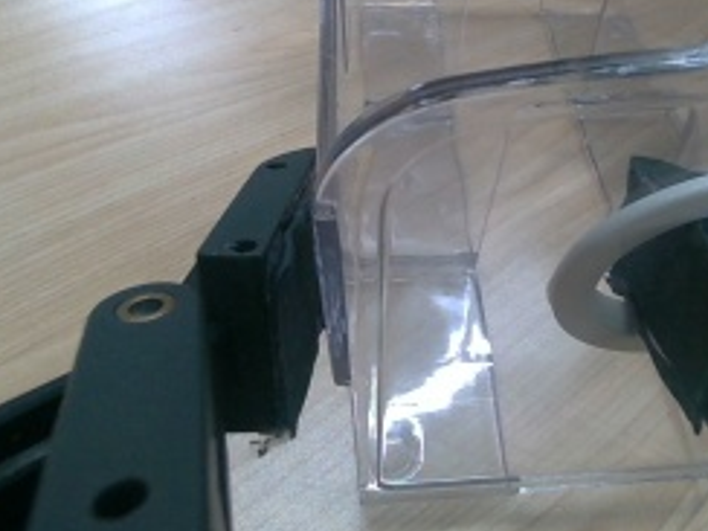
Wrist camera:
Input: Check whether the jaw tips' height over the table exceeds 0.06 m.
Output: Yes.
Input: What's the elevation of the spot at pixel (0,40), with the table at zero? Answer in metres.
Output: 0.000 m.
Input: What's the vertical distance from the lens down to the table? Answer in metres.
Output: 0.183 m.
